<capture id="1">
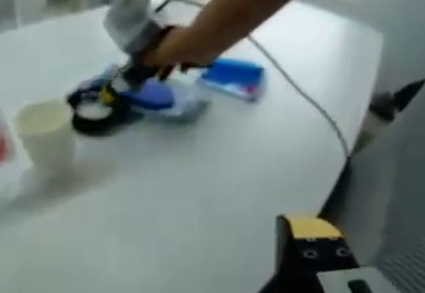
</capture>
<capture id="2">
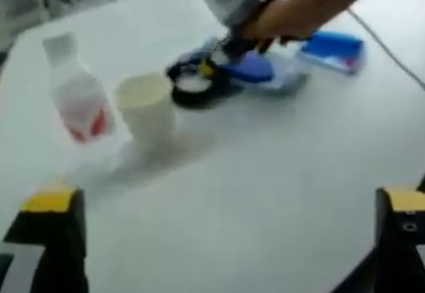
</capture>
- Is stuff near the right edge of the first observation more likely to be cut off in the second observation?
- Yes.
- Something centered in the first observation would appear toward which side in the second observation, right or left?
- Right.
